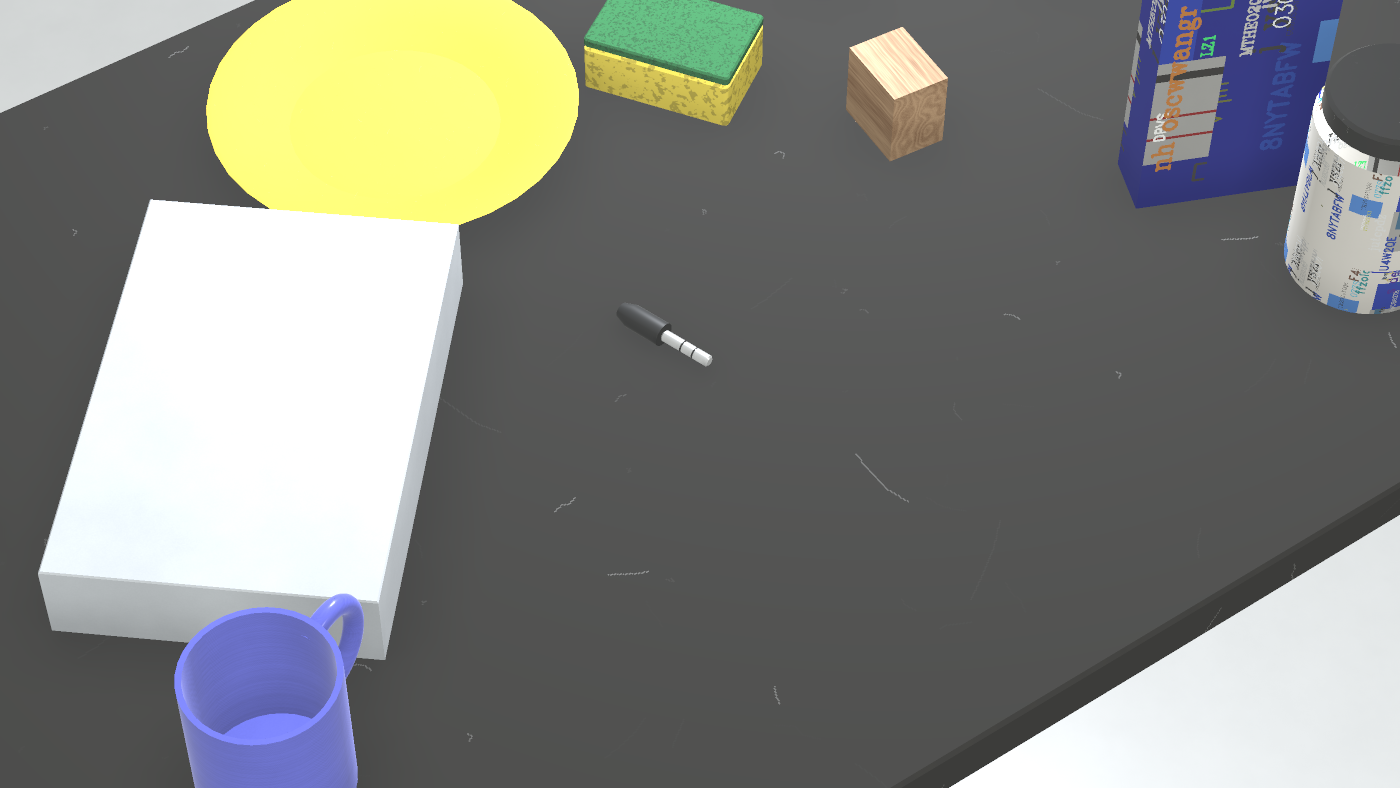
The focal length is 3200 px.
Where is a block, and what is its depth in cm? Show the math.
Position in the image: (896, 93)
Opposite edges: (874, 38), (919, 148)
Size in the image = √((919 − 874)² + (148 − 38)²) = 119 px
Physical size ≈ 6.5 cm
Distance from the camera = focal length × physical size ÷ size in the image = 3200 × 6.5 ÷ 119 = 174.8 cm
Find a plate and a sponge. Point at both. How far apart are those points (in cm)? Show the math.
Plate: at (393, 107), depth ≈ 176.9 cm
Sponge: at (675, 55), depth ≈ 174.9 cm
Gap in the image plane ≈ 15.8 cm
Depth gap = 176.9 − 174.9 = 2.0 cm
Total distance = √(gap in the image plane² + depth gap²) = √(15.8² + 2.0²) = 15.9 cm
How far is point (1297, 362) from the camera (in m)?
1.657
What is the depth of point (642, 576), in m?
1.565
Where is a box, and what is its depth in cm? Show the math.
Position in the image: (256, 422)
Opposite edges: (92, 393), (425, 462)
Size in the image = √((425 − 92)² + (462 − 393)²) = 340 px
Physical size ≈ 16.7 cm
Distance from the camera = focal length × physical size ÷ size in the image = 3200 × 16.7 ÷ 340 = 157.2 cm
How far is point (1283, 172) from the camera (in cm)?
172.9
